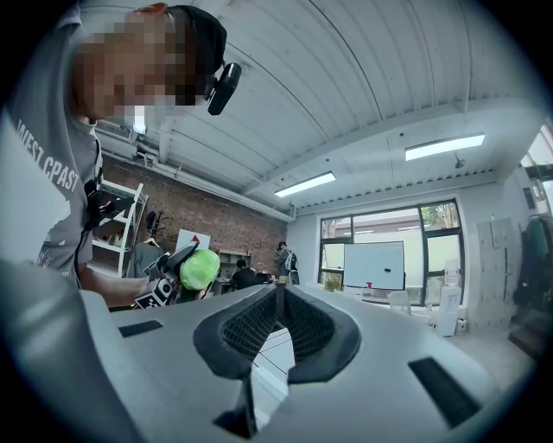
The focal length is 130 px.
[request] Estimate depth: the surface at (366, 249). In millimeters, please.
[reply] 2270 mm from the camera.
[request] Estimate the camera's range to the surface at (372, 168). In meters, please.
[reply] Approximately 1.877 m.
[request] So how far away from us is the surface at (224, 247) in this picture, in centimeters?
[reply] Depth: 289.7 cm.
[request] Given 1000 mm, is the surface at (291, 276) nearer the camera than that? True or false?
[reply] False
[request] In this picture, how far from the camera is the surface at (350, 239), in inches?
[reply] About 124.0 in from the camera.
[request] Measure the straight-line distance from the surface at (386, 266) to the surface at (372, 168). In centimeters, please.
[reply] Around 178.1 cm, point to point.
